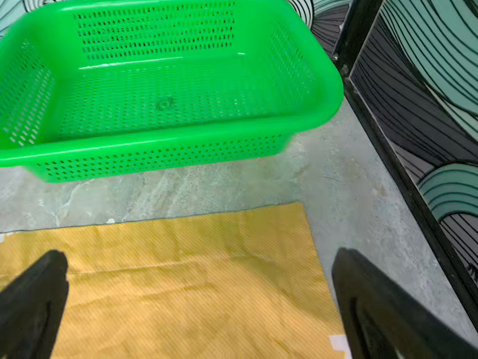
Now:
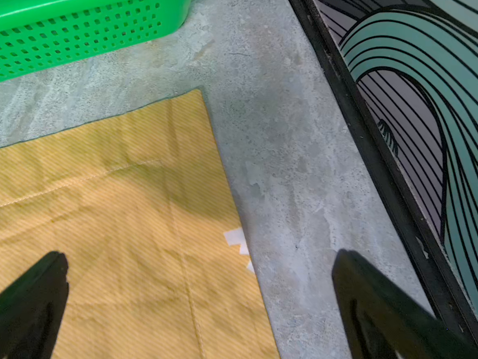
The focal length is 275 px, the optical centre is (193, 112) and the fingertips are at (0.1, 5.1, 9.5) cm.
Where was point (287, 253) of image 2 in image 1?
out of view
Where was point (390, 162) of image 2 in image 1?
out of view
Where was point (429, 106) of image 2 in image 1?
out of view
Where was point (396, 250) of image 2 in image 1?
out of view
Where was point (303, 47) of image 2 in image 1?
[387, 182]
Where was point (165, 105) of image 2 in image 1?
[273, 210]
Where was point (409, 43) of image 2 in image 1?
out of view
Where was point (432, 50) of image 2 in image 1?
out of view
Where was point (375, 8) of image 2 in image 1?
[451, 159]
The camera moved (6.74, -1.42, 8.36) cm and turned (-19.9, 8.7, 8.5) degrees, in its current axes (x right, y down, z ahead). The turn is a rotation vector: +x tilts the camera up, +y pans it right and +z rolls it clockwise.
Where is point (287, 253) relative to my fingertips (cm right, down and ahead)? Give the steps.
Match in image 1: out of view, so can't triangulate
Depth by eye ≈ 19.4 cm
Right of the camera ≈ 6.7 cm
Down from the camera ≈ 9.3 cm
From the fingertips = (right, down, depth) - fingertips = (6.7, 9.3, 19.4) - (0.1, 5.1, 9.5) = (6.6, 4.2, 9.9) cm
Between the fingers? no
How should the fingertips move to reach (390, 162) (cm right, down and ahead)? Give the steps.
Match in image 1: out of view, so can't triangulate
Depth by eye ≈ 26.3 cm
Right of the camera ≈ 18.9 cm
Down from the camera ≈ 4.5 cm
From the fingertips = (right, down, depth) - fingertips = (18.9, 4.5, 26.3) - (0.1, 5.1, 9.5) = (18.8, -0.6, 16.8) cm
Between the fingers? no
